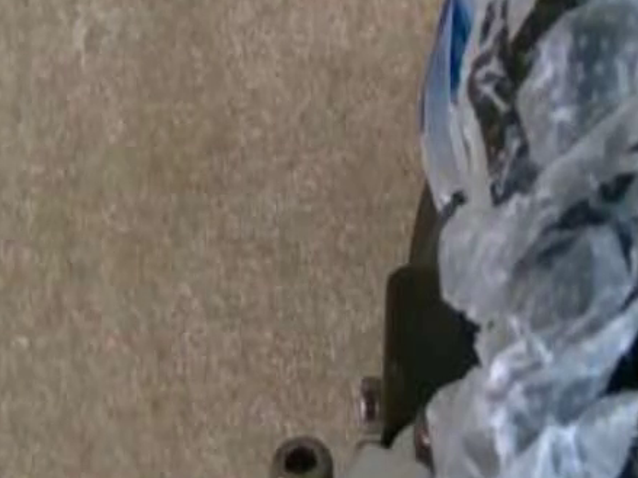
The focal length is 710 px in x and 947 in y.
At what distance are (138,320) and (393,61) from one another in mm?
156

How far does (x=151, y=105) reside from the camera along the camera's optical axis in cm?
36.0

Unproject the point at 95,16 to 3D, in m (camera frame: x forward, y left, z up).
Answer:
(0.369, 0.110, 0.083)

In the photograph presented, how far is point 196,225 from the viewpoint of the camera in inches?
13.74

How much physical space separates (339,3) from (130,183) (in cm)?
12.3

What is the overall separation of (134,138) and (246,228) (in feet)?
0.210

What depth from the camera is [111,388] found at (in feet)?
1.112

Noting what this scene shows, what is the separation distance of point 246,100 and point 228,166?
0.026m

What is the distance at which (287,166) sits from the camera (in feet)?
1.156

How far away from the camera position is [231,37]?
1.194 feet

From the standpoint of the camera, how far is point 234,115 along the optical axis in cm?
35.7

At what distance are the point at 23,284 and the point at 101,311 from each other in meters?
0.038

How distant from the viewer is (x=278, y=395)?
13.16 inches

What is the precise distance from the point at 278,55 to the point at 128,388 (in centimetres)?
14.0

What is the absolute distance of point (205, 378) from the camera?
337 millimetres

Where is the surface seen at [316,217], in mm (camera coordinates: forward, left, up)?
(347, 0, 8)

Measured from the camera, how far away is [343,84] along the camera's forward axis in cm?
35.8

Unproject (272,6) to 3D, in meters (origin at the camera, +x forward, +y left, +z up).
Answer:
(0.366, 0.022, 0.088)
